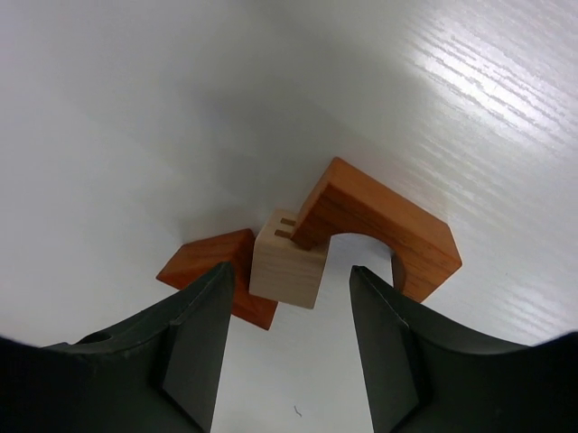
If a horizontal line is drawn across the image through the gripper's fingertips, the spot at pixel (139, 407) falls below it.
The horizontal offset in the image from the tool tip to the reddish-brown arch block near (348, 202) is 2 cm to the right.
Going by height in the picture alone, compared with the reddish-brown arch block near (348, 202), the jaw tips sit lower.
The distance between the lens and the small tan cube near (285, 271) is 15 cm.
